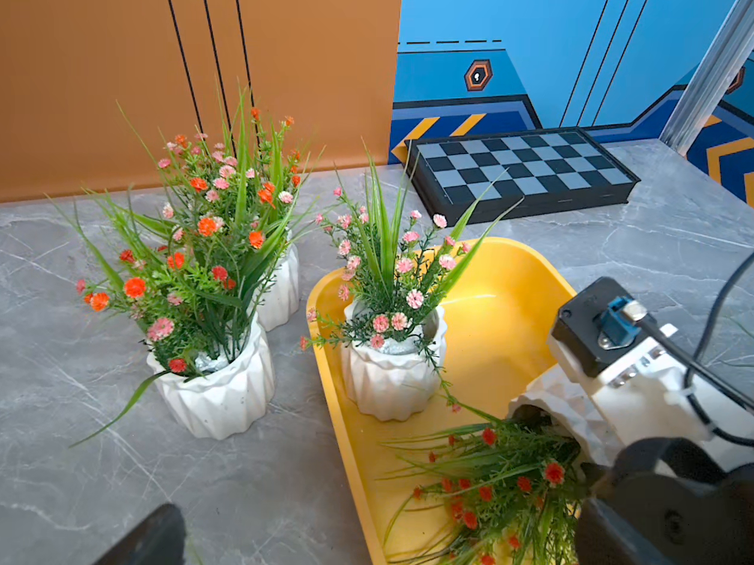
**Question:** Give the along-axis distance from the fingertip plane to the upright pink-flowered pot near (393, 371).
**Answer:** Still 0.195 m.

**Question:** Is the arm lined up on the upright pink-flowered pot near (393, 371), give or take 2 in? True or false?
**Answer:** False.

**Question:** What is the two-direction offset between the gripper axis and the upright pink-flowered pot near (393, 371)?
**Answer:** The gripper should go 0.008 m to the right and 0.105 m down.

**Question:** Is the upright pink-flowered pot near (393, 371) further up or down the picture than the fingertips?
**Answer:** The upright pink-flowered pot near (393, 371) is further up in the picture.

